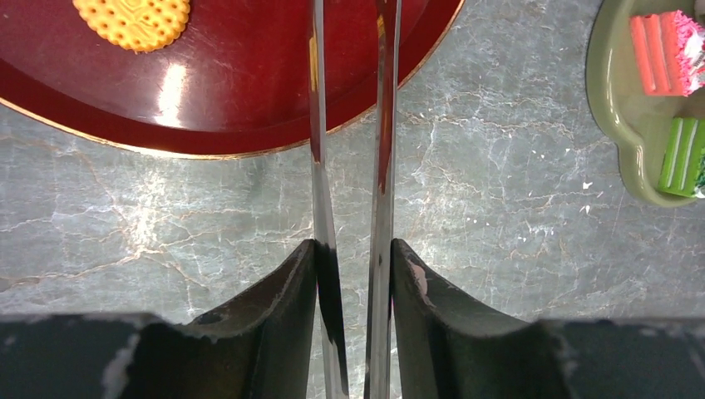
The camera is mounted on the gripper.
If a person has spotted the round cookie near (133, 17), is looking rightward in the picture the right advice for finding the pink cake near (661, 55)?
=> Yes.
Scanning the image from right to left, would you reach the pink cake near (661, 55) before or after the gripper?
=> Before.
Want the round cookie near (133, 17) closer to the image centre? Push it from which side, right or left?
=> Left.
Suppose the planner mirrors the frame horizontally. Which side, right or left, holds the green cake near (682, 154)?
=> Left.
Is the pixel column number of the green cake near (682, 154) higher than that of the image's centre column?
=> Yes.
